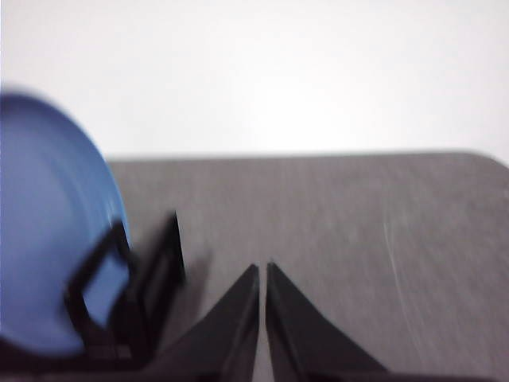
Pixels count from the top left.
- Where does the blue plate at pixel (52, 231) sit, left or right, with respect to the gripper? (Use "unknown" if it's out of view.)
= left
